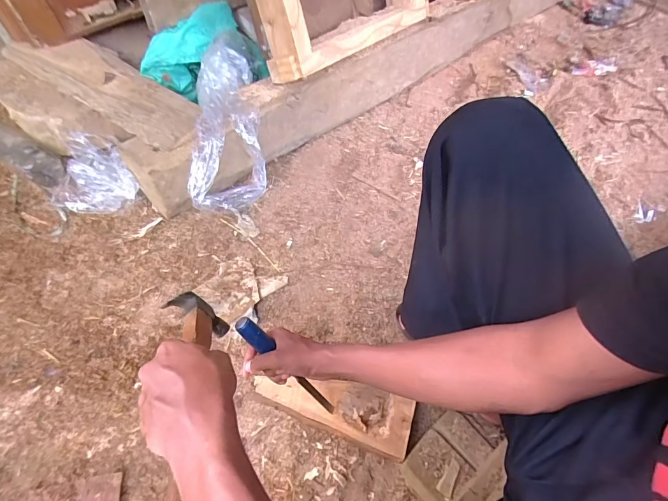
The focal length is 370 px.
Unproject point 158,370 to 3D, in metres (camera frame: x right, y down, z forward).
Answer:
(-0.145, 0.099, 0.309)

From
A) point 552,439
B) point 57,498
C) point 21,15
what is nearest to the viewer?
point 552,439

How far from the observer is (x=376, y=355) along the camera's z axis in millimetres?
451

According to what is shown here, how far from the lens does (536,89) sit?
4.086 feet

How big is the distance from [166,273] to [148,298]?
58 millimetres

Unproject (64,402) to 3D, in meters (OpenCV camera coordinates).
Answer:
(-0.441, 0.248, 0.611)

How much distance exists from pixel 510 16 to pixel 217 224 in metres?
1.38

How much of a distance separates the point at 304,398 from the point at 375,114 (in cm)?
81.3

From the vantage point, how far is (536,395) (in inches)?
13.29

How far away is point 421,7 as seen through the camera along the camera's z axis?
1093 mm

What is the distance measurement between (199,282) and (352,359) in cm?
40.3

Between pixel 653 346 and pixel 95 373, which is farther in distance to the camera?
pixel 95 373

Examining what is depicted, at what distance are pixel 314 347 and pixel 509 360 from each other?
0.784ft

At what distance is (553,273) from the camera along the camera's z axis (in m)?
0.34

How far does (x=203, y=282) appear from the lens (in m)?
0.74

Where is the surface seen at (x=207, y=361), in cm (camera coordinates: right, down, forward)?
(-10.5, 9.2, 31.0)

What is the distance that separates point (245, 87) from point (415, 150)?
0.47 metres

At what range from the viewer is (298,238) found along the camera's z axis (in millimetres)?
832

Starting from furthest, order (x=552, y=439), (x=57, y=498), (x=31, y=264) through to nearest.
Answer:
(x=31, y=264)
(x=57, y=498)
(x=552, y=439)

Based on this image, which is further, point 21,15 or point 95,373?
point 21,15

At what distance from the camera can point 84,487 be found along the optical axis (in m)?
0.54

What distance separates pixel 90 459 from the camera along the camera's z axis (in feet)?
1.87
